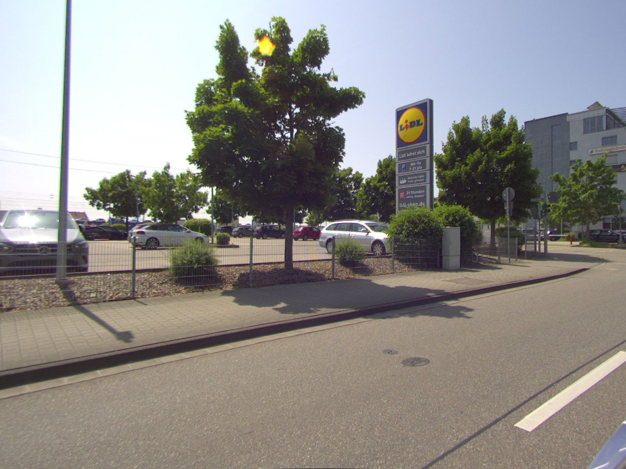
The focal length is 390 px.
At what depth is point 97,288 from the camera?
23.2ft

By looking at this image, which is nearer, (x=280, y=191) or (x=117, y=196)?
(x=280, y=191)

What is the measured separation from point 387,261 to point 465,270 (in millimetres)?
2597

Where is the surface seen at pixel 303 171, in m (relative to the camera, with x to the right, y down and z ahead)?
(-0.22, -1.37, 8.80)

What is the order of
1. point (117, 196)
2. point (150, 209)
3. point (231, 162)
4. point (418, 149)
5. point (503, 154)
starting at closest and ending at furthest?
point (231, 162) → point (418, 149) → point (503, 154) → point (150, 209) → point (117, 196)

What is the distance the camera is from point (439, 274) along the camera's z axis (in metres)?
11.5

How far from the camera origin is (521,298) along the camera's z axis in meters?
8.57

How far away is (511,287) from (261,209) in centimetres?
684

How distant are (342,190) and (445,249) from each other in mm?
28325

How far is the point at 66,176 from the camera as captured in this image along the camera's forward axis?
7.70 metres

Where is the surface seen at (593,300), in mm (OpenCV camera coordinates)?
(6177, 1403, 8386)

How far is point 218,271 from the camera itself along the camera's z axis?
31.1 feet

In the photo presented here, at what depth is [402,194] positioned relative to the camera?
19.9m

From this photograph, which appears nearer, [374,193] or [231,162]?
[231,162]

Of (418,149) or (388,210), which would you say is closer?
(418,149)

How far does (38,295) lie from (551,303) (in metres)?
9.80

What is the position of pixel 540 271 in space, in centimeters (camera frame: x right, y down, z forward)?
(793, 122, 1330)

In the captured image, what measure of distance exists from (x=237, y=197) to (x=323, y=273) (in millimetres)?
3044

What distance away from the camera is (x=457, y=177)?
22768 millimetres

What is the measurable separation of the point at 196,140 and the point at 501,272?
1010cm

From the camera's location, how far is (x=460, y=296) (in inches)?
347

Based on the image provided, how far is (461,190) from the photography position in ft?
82.2

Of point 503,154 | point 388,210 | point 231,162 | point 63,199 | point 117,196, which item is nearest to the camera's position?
point 63,199
